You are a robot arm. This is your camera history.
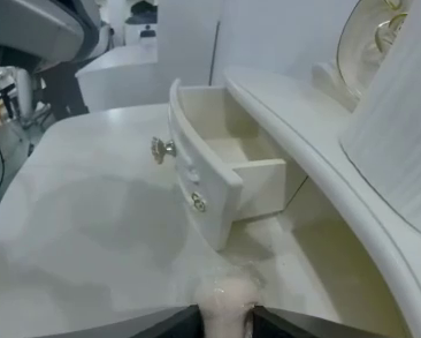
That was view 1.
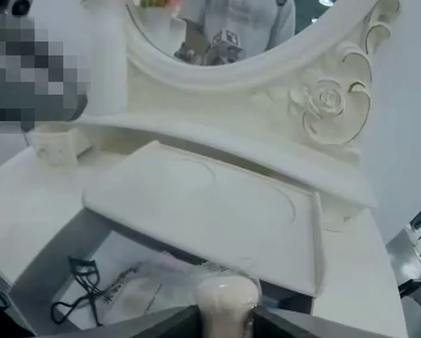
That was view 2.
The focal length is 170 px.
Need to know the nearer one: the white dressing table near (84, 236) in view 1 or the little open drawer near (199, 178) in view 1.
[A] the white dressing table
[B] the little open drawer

[B] the little open drawer

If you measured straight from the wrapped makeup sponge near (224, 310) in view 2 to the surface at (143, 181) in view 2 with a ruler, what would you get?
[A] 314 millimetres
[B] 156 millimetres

[B] 156 millimetres

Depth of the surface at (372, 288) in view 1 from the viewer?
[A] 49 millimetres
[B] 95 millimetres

[B] 95 millimetres

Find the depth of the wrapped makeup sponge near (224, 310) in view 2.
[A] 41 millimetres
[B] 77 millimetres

[B] 77 millimetres

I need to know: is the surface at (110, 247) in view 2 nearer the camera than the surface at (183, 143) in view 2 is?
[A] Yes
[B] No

[A] Yes

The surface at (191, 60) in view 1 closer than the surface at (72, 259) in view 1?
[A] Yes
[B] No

[B] No

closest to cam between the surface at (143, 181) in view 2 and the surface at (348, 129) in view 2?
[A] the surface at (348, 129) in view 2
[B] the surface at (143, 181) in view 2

[B] the surface at (143, 181) in view 2

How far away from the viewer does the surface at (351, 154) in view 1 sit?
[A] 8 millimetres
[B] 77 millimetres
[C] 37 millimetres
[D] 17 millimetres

[B] 77 millimetres

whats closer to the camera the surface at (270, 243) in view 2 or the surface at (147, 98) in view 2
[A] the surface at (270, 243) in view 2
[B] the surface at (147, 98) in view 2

[A] the surface at (270, 243) in view 2

